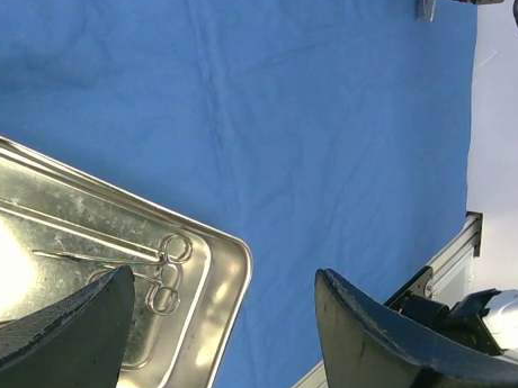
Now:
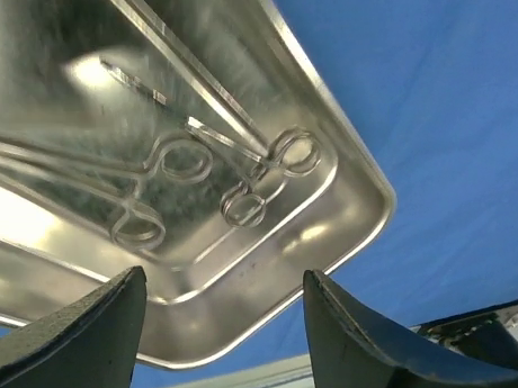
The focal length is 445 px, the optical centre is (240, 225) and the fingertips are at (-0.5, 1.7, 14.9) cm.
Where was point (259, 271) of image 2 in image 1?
[198, 338]
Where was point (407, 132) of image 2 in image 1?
[237, 204]
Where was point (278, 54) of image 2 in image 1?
[130, 201]
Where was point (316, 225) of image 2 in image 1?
[218, 288]
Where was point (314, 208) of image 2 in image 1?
[211, 278]
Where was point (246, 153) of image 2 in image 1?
[144, 264]
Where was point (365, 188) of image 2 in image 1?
[228, 248]
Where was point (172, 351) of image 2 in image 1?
out of view
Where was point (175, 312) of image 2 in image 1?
out of view
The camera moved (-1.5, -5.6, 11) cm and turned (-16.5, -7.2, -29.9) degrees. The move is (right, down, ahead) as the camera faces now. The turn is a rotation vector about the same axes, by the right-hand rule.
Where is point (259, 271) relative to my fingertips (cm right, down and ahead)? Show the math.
Match in image 1: (198, 338)
Lens distortion: small
Corrected for the turn = (198, 338) rotated by (16.5, 7.2, 29.9) degrees = (236, 192)
Parallax in y = 192 − 271 = -79 px
Pixels from centre = 192 − 225 = -33 px
Depth = (focal length × move down − pixels from centre × move ahead) ÷ parallax = (445 × (-5.6) − (-33) × 11) ÷ (-79) = (-2492 − (-363)) ÷ (-79) = -2129 ÷ (-79) = 26.9 cm
Right of the camera = (x − centre x) × depth ÷ focal length = (259 − 240) × 26.9 ÷ 445 = 1.1 cm
Down from the camera = (y − centre y) × depth ÷ focal length = (271 − 225) × 26.9 ÷ 445 = 2.8 cm
Offset = (right, down, depth) − fingertips = (1.1, 2.8, 26.9) − (-0.5, 1.7, 14.9) = (1.6, 1.1, 12.0) cm
Would the fingertips close on that exact spot? no
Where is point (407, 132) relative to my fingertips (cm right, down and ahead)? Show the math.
Match in image 1: (237, 204)
Lens distortion: small
Corrected for the turn = (237, 204) rotated by (16.5, 7.2, 29.9) degrees = (338, 92)
Parallax in x = 338 − 407 = -69 px
Pixels from centre = 338 − 240 = 98 px
Depth = (focal length × move right − pixels from centre × move ahead) ÷ parallax = (445 × (-1.5) − 98 × 11) ÷ (-69) = (-667.5 − 1078) ÷ (-69) = -1745.5 ÷ (-69) = 25.3 cm
Right of the camera = (x − centre x) × depth ÷ focal length = (407 − 240) × 25.3 ÷ 445 = 9.5 cm
Down from the camera = (y − centre y) × depth ÷ focal length = (132 − 225) × 25.3 ÷ 445 = -5.3 cm
Offset = (right, down, depth) − fingertips = (9.5, -5.3, 25.3) − (-0.5, 1.7, 14.9) = (10.0, -7.0, 10.4) cm
Would the fingertips close on that exact spot? no
